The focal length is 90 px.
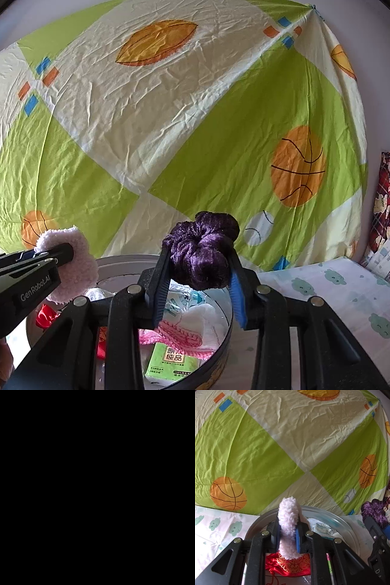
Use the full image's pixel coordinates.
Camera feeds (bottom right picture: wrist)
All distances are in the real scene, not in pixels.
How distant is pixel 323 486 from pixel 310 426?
0.197 metres

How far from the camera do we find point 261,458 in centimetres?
21.2

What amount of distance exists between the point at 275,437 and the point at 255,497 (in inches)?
7.40

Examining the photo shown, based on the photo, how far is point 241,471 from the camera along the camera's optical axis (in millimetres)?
215

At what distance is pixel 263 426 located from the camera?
0.592 feet

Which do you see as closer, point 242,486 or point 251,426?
point 251,426

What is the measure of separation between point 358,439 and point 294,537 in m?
0.363

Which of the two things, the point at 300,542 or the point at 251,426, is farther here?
the point at 251,426

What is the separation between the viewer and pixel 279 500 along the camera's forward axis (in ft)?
0.996

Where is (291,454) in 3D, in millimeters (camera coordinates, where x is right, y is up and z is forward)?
(-2, 85, 225)

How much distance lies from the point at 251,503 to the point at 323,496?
0.252m

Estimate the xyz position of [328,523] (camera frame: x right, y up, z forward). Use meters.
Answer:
(0.125, -0.122, 0.277)

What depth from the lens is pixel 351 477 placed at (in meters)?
0.303

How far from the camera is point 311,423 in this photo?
0.197 m

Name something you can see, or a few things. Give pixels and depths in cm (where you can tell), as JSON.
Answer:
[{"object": "big sheet", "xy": [260, 449], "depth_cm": 20.2}, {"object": "white cloth", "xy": [208, 529]}, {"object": "red pouch", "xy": [290, 565], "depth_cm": 10.8}, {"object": "round tin", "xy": [321, 510], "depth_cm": 28.4}, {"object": "pink fluffy ring", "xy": [289, 525]}]

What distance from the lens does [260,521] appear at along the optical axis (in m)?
0.219

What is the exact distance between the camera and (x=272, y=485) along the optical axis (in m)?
0.258

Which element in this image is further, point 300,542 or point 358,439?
point 358,439
